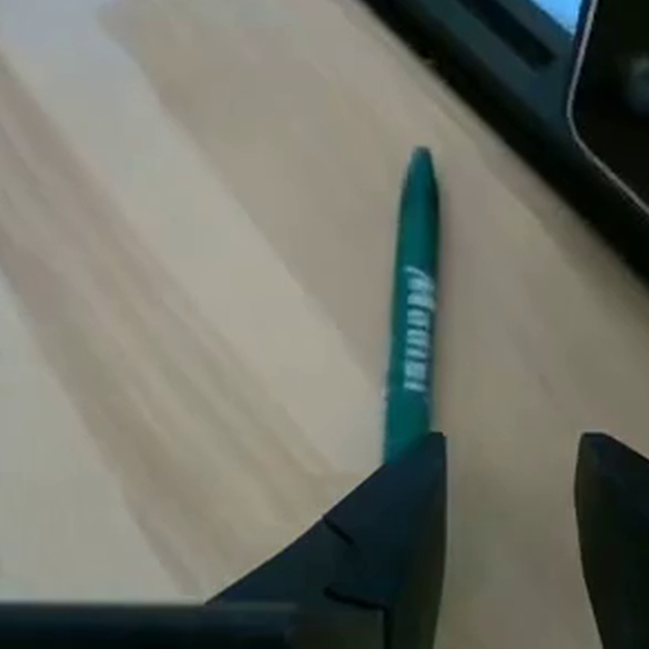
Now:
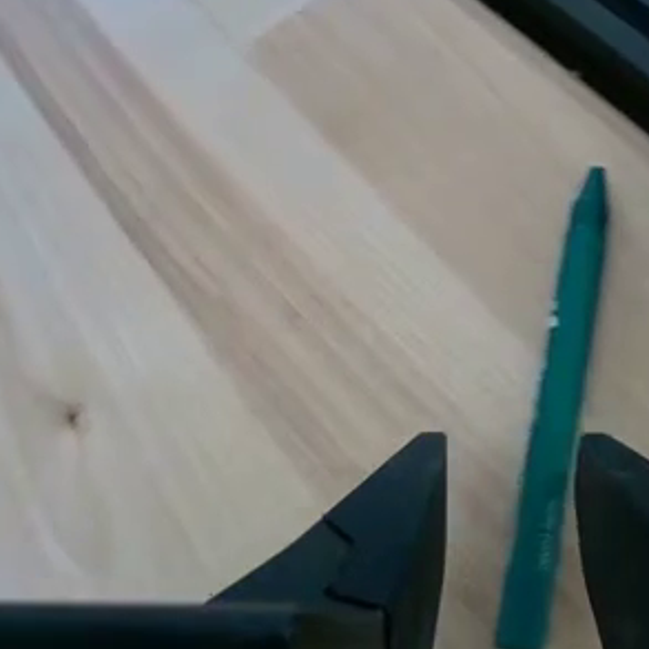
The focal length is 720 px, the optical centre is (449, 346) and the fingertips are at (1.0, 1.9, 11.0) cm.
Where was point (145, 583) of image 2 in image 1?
out of view
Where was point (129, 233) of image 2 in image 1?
out of view
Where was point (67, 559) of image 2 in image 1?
out of view
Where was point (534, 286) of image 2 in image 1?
[359, 273]
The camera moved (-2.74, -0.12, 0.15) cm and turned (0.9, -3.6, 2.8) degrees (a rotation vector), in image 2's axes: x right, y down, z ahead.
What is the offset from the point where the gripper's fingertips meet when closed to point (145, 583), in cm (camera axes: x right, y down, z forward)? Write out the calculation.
Same point in image 1: out of view, so can't triangulate
Depth ≈ 12.7 cm
Right of the camera = (x - centre x) × depth / focal length = (145 - 449) × 12.7 / 720 = -5.4 cm
Down from the camera = (y - centre y) × depth / focal length = (583 - 346) × 12.7 / 720 = 4.2 cm
Offset = (right, down, depth) - fingertips = (-5.4, 4.2, 12.7) - (1.0, 1.9, 11.0) = (-6.4, 2.3, 1.7) cm
Between the fingers? no
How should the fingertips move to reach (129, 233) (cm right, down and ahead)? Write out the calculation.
Same point in image 1: out of view, so can't triangulate
Depth ≈ 15.7 cm
Right of the camera = (x - centre x) × depth / focal length = (129 - 449) × 15.7 / 720 = -7.0 cm
Down from the camera = (y - centre y) × depth / focal length = (233 - 346) × 15.7 / 720 = -2.5 cm
Offset = (right, down, depth) - fingertips = (-7.0, -2.5, 15.7) - (1.0, 1.9, 11.0) = (-8.0, -4.4, 4.7) cm
Between the fingers? no
